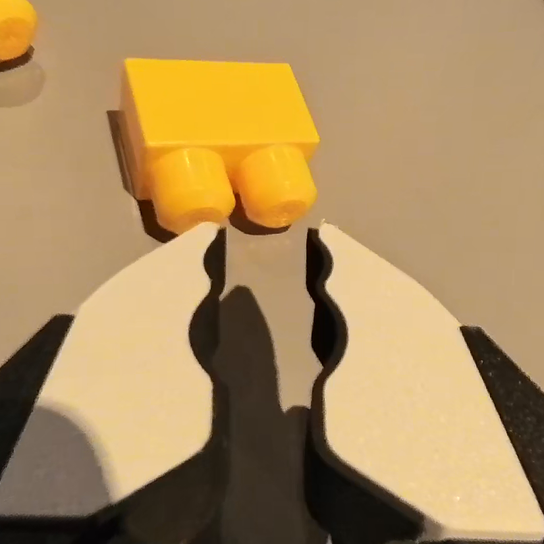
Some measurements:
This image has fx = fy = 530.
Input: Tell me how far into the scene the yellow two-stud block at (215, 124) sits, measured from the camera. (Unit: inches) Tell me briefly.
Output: Roughly 7.0 inches from the viewpoint.
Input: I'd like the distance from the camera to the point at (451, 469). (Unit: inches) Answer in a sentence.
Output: It's 2.7 inches away.
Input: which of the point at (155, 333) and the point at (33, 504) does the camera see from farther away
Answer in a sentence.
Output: I'd go with the point at (155, 333).
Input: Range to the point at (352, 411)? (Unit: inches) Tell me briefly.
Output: 3.0 inches from the camera.
